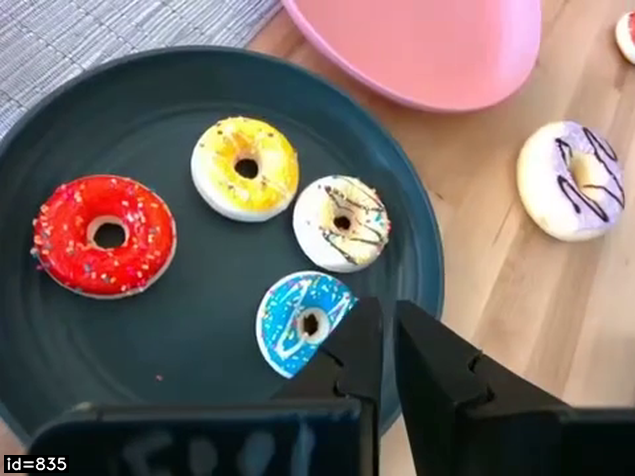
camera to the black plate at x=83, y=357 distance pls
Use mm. Maybe 179 mm.
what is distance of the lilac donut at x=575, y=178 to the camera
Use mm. Roughly 267 mm from the viewpoint.
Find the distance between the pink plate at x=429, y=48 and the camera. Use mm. About 273 mm.
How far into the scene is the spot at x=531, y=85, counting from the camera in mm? About 305 mm.
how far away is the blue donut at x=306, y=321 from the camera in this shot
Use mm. Looks like 201 mm.
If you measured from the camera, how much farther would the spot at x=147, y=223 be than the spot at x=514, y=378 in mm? Approximately 116 mm.
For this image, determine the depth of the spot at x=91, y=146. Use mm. Looks like 191 mm.
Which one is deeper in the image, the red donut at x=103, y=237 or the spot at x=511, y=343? Looks like the spot at x=511, y=343.
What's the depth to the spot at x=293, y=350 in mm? It's roughly 190 mm from the lens.
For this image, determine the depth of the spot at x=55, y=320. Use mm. Roughly 178 mm.
